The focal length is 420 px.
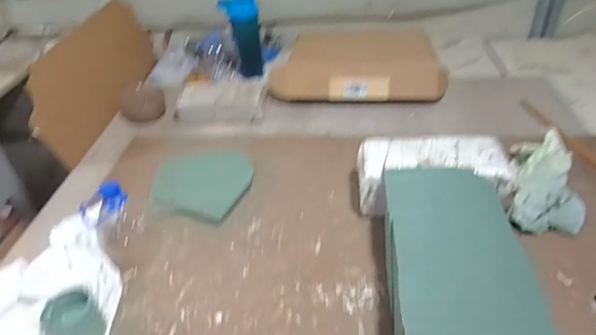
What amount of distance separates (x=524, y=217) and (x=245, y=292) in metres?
0.47

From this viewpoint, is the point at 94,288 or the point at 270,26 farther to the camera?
the point at 270,26

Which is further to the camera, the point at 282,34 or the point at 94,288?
the point at 282,34

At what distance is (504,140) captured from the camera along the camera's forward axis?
92.8cm

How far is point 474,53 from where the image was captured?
131.3 cm

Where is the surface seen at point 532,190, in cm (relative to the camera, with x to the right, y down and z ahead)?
(39.1, 3.8, 70.8)

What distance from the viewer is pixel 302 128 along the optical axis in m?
1.01

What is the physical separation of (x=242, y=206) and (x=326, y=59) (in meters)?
0.51

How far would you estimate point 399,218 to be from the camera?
1.880 feet

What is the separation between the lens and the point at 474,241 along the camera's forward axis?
0.54 meters

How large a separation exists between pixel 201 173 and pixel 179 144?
0.21 metres

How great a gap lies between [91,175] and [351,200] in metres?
0.56

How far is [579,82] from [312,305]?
947 mm

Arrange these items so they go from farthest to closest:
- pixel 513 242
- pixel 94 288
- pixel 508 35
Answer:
pixel 508 35, pixel 94 288, pixel 513 242

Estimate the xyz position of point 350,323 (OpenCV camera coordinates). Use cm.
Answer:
(7.3, 21.6, 58.9)

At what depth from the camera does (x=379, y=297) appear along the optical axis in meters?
0.62

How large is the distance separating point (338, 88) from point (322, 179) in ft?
1.00

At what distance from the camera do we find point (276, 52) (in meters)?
1.38

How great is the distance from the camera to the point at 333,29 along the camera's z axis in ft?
4.42

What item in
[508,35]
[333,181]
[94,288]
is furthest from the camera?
[508,35]

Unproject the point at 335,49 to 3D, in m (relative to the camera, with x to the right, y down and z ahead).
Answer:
(0.100, -0.321, 1.150)

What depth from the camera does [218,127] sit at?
1037 millimetres

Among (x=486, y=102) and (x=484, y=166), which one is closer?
(x=484, y=166)
